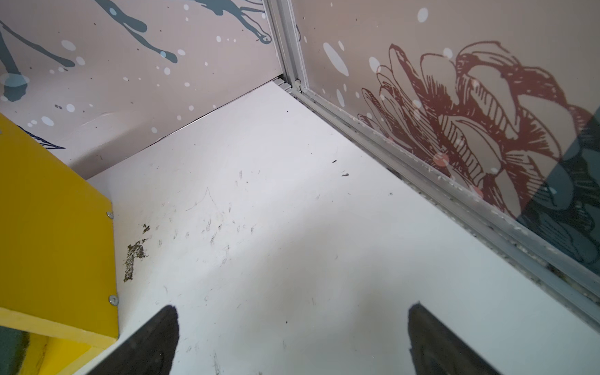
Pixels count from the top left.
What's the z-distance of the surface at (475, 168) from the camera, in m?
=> Approx. 0.236 m
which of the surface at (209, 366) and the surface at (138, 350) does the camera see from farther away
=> The surface at (209, 366)
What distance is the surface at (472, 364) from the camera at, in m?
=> Approx. 0.067 m
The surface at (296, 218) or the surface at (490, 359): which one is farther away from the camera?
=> The surface at (296, 218)
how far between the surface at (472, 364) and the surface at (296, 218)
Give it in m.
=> Approx. 0.181 m
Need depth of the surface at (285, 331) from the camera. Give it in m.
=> Approx. 0.178 m
